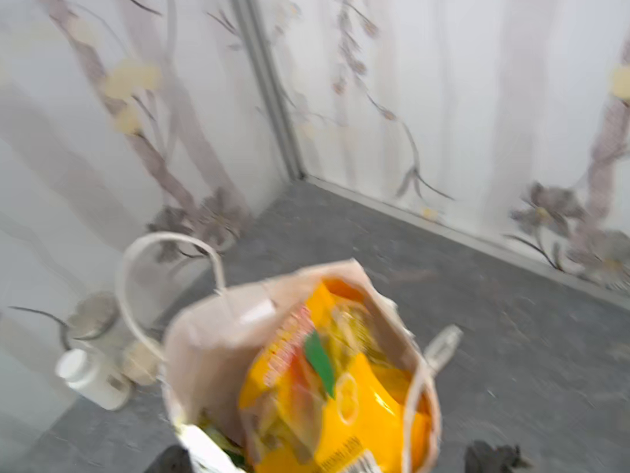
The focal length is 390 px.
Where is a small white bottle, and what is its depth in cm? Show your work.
Position in the image: (86, 371)
Edges: (66, 351), (121, 405)
Apparent size = √((121 − 66)² + (405 − 351)²) = 77 px
Physical size ≈ 11.3 cm
Depth = focal length × physical size / apparent size = 390 × 11.3 / 77 = 57.2 cm
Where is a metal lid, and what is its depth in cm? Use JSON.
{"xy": [94, 316], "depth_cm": 52.1}
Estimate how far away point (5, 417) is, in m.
0.59
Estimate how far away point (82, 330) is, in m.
0.51
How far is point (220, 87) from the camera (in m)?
0.69
